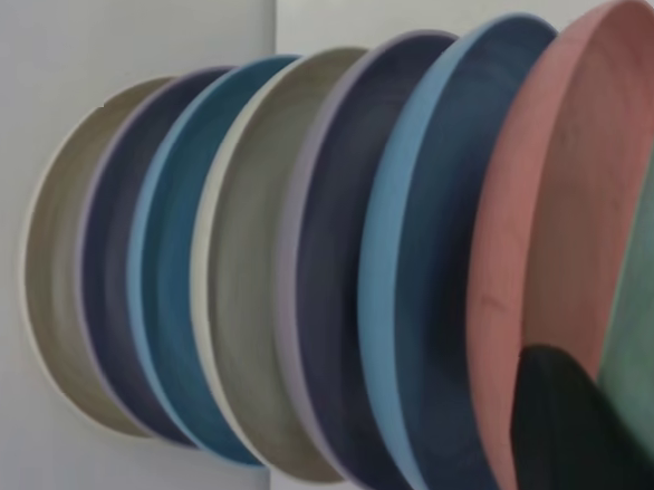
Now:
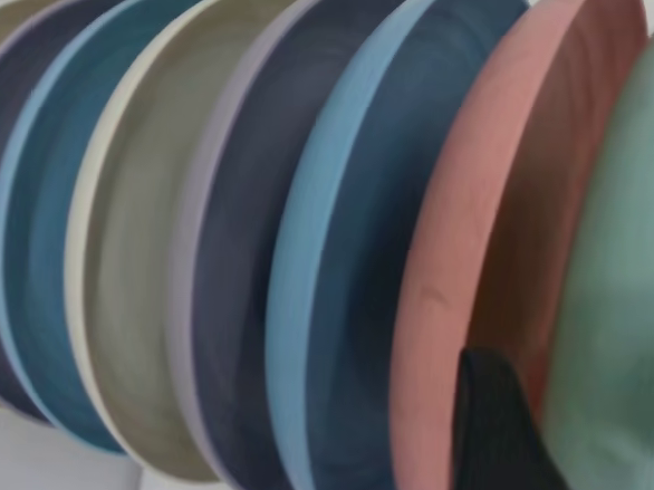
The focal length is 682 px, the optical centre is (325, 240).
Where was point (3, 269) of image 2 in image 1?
[145, 319]
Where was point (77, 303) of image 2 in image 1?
[207, 341]
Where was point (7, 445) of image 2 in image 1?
[156, 472]
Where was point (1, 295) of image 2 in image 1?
[145, 340]
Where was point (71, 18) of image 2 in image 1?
[173, 99]
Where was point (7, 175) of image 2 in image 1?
[139, 241]
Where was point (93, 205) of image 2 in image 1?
[211, 258]
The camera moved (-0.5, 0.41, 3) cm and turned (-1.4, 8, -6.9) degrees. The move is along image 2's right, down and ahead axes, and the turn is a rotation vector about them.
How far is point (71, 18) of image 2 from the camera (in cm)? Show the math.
Same point in image 1: (173, 99)
Lens distortion: small
Corrected for the turn = (173, 99) rotated by (1.4, -8, 6.9) degrees = (88, 51)
Disparity in y = 51 − 18 = 33 px
Pixels from centre = 51 − 240 = -189 px
Depth = (focal length × move down − pixels from centre × move ahead) / disparity = (682 × 0.41 − (-189) × 3) / 33 = (279.62 − (-567)) / 33 = 846.62 / 33 = 25.7 cm
